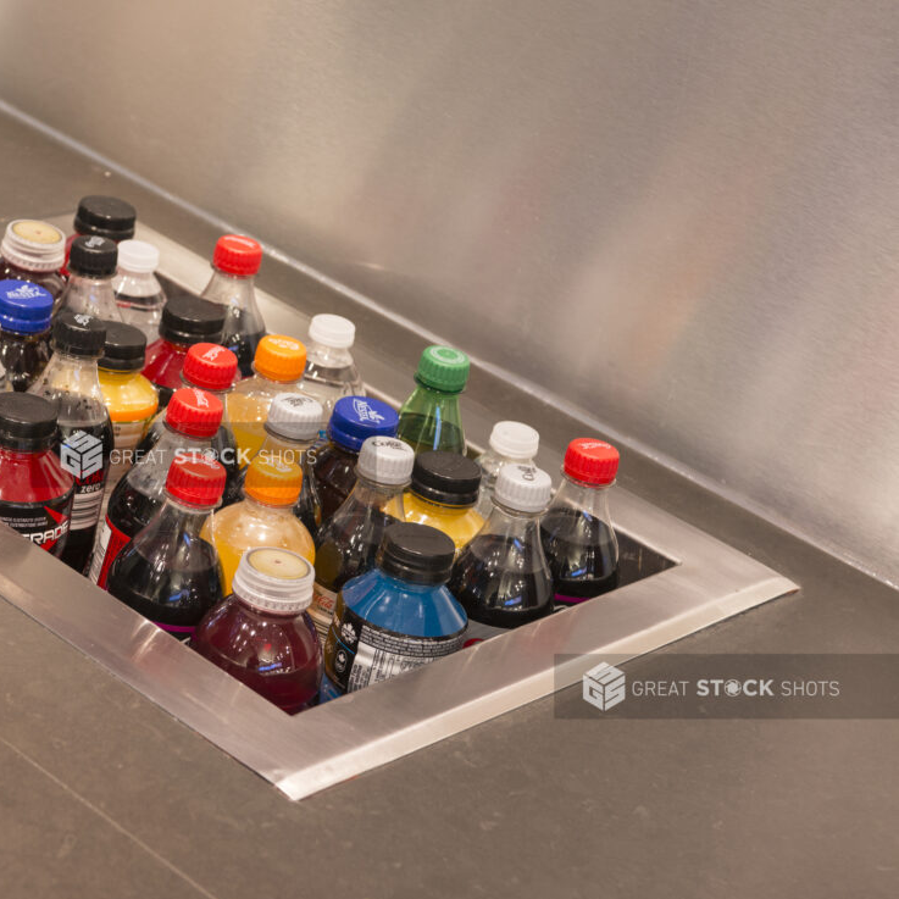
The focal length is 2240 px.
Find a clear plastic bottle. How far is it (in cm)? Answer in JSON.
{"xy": [81, 425], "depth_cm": 124.9}
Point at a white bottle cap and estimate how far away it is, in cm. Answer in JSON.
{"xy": [273, 580], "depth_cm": 109.8}
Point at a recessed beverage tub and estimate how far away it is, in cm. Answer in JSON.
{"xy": [155, 659], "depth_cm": 109.0}
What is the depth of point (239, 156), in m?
1.639
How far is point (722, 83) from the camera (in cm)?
135.9
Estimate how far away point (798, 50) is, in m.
1.323
